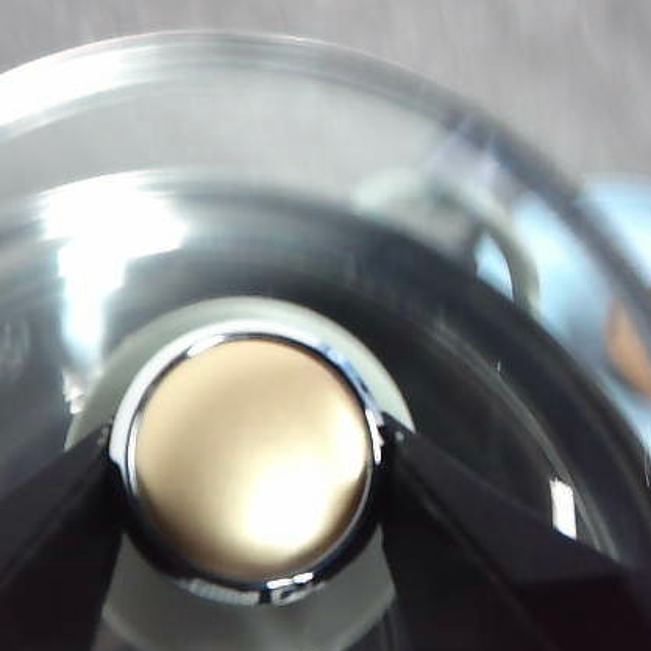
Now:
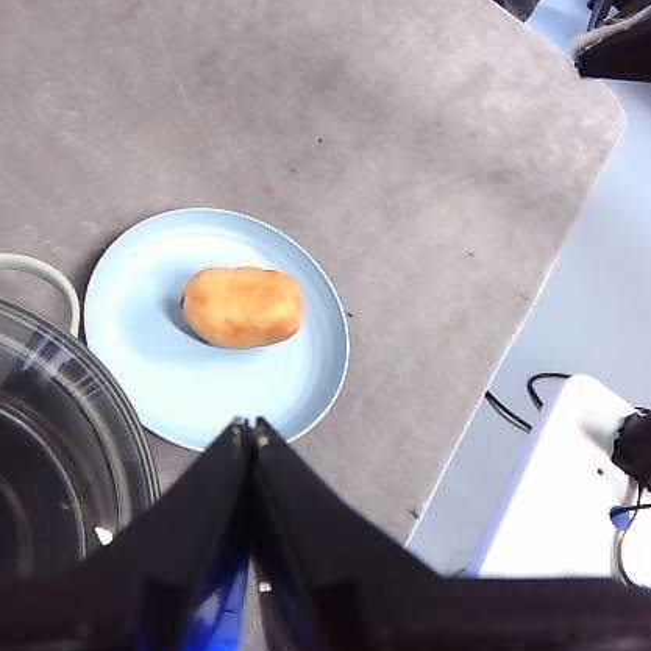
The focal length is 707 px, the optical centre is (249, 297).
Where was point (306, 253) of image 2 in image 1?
out of view
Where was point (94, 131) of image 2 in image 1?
[466, 79]
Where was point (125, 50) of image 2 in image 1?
out of view
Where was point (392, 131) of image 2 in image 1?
out of view
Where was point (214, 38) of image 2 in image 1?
out of view
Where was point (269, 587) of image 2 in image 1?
on the gripper
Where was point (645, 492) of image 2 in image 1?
out of view
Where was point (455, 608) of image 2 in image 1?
on the gripper
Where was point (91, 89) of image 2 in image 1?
[465, 26]
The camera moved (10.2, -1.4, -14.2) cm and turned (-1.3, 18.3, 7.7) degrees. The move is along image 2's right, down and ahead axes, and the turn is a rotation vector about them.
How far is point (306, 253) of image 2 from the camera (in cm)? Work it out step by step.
Same point in image 1: out of view, so can't triangulate
Estimated depth: about 58.0 cm
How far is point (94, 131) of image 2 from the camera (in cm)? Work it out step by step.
Same point in image 1: (466, 79)
Lens distortion: small
With the camera's turn undone = (466, 79) rotated by (1.3, -18.3, -7.7) degrees = (204, 58)
Parallax in x = 204 - 94 = 110 px
Pixels from centre = 204 - 249 = -45 px
Depth = (focal length * move right - pixels from centre * move ahead) / parallax = (707 * 10.2 - (-45) * (-14.2)) / 110 = (7211.4 - 639) / 110 = 6572.4 / 110 = 59.7 cm
